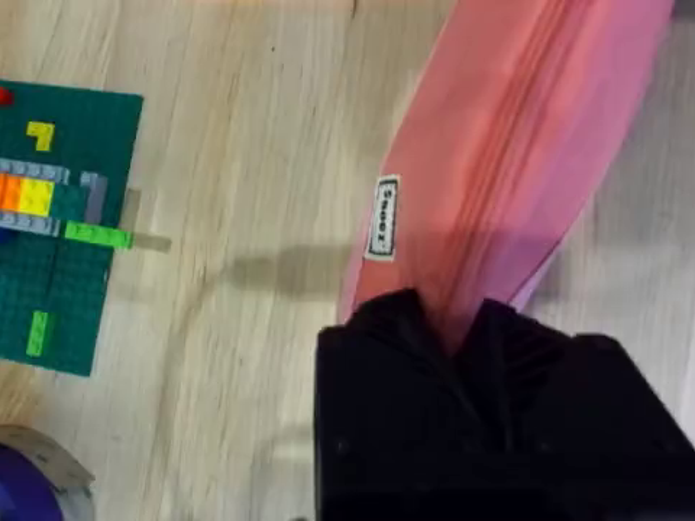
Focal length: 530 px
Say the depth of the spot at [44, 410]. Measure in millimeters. 283
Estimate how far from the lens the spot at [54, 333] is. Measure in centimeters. 28.3
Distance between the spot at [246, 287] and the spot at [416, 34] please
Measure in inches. 6.3
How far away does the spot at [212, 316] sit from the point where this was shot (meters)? 0.278
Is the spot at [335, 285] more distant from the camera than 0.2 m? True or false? true
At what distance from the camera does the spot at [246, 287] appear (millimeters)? 278
